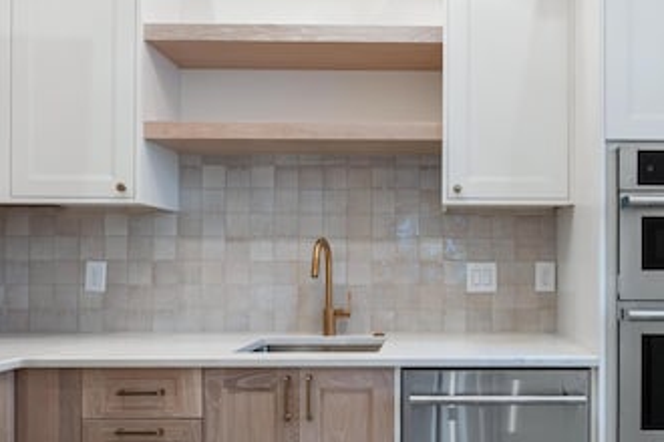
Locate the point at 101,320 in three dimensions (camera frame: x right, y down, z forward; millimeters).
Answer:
(-894, 399, 3176)

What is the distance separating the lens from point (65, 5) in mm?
2823

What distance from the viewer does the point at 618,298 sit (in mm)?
2197

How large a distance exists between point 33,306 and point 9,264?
7.5 inches

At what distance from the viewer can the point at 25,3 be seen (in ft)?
9.31

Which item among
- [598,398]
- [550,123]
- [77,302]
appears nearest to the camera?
[598,398]

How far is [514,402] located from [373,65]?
1445 mm

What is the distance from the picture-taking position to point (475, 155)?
2.62 meters

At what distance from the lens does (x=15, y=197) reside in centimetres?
284

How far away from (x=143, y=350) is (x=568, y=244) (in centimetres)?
151

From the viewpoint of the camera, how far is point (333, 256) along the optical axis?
3.06 metres

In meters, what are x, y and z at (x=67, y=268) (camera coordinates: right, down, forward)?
(-1.02, 0.19, 3.19)

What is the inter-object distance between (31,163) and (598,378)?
2.04 meters

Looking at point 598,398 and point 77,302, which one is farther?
point 77,302

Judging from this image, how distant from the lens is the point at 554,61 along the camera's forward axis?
8.50ft

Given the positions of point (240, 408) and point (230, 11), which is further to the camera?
point (230, 11)

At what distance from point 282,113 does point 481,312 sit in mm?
1122

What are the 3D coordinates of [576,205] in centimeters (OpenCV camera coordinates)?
(84, -5, 253)

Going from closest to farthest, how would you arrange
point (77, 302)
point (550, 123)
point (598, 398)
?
point (598, 398), point (550, 123), point (77, 302)

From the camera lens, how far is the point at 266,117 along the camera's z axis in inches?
123

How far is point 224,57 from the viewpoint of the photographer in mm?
3012

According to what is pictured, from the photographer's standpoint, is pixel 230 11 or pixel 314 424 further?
pixel 230 11

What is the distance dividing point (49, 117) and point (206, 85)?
0.62m
